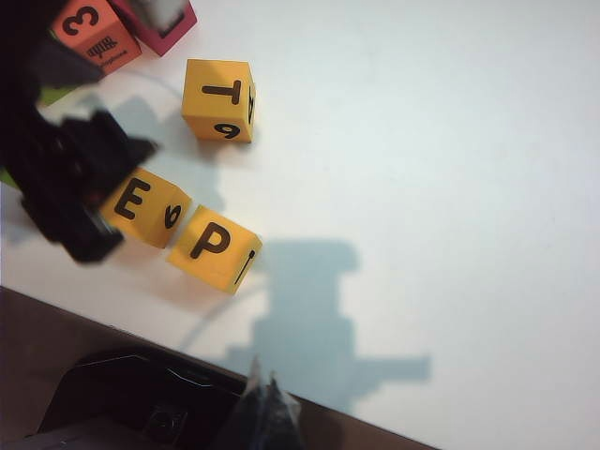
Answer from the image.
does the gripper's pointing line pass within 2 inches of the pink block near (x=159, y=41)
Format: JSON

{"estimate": false}

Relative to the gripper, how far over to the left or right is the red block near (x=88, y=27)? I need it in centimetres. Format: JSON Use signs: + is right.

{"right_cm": -17.8}

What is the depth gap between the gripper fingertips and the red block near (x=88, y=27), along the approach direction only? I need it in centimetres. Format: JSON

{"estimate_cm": 32.2}

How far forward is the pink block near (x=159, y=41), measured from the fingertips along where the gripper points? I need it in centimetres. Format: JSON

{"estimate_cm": 35.3}

